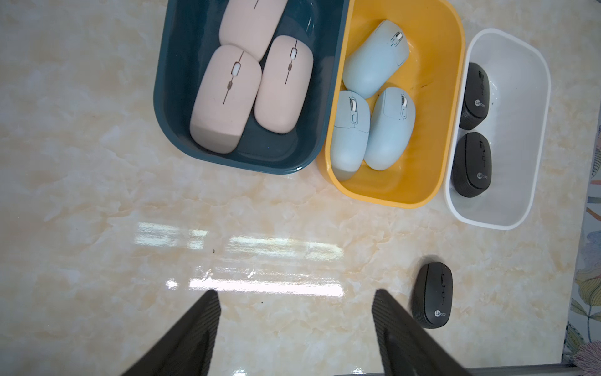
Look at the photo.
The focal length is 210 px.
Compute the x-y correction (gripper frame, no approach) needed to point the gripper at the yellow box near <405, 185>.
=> 15.5 cm right; 5.2 cm down
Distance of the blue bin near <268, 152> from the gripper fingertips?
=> 20.2 cm
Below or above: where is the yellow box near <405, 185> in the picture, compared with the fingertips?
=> above
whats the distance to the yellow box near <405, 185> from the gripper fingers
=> 26.4 cm
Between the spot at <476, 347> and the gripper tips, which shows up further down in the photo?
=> the spot at <476, 347>
